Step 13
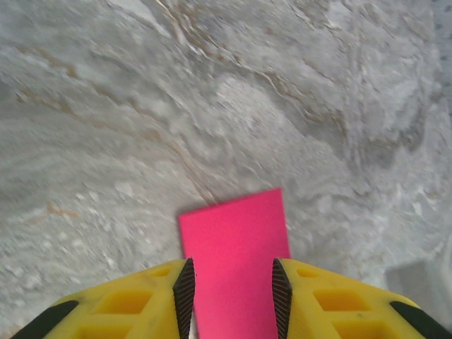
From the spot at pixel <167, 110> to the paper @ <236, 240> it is 3.9 inches.
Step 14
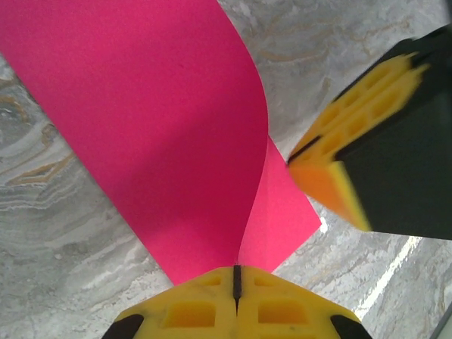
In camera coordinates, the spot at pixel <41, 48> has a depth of 5.5 inches.
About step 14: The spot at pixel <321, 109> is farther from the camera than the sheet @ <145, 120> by 1.6 inches.
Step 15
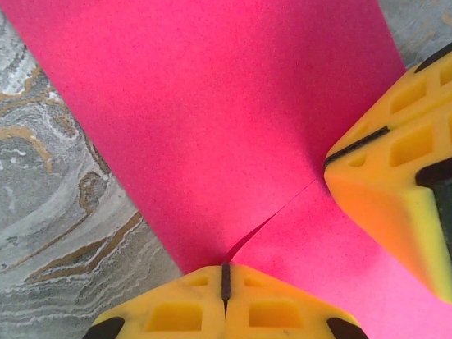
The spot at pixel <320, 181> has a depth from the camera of 4.0 inches.
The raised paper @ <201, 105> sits 3.5 inches from the camera.
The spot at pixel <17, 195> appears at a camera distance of 3.1 inches.
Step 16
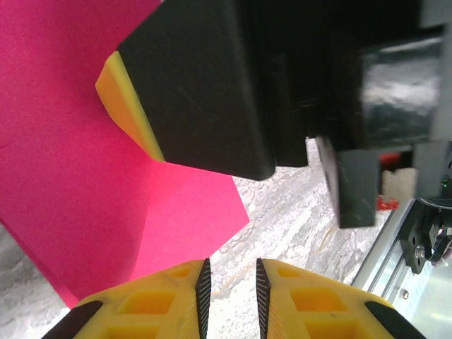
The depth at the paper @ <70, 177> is 4.2 inches.
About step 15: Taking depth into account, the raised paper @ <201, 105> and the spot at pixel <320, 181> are 1.7 inches apart.
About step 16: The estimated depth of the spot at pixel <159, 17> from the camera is 2.6 inches.
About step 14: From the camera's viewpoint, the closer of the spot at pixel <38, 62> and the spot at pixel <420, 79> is the spot at pixel <420, 79>.
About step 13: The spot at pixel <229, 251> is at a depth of 7.5 inches.
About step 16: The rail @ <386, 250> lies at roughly 11.4 inches from the camera.
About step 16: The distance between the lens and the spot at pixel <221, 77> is 2.8 inches.
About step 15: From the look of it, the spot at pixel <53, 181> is 3.2 inches from the camera.
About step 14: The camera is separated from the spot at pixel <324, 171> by 4.2 inches.
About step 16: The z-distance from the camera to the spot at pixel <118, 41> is 4.5 inches.
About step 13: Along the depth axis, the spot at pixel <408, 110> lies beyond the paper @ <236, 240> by 8.4 inches.
